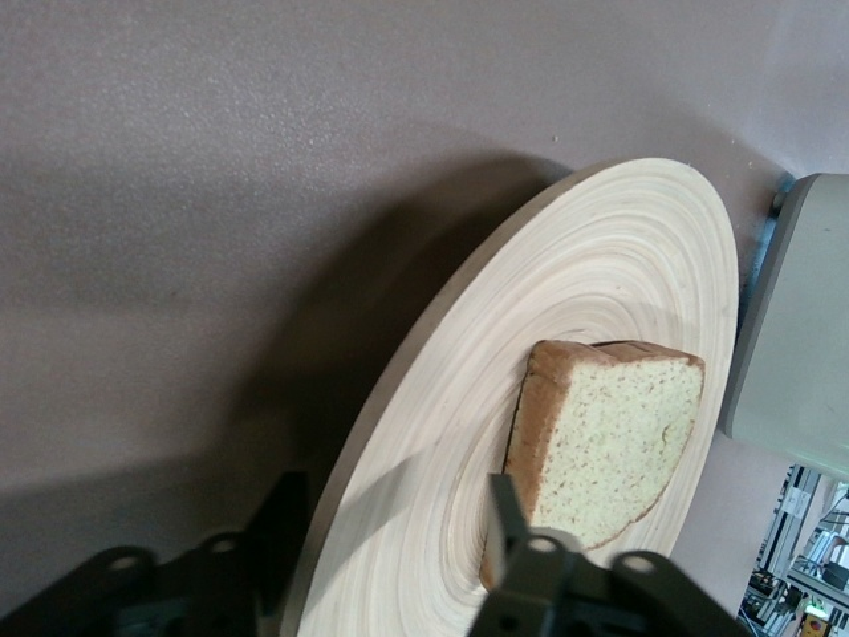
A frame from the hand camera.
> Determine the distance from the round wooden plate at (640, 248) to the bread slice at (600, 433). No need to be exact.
~8 centimeters
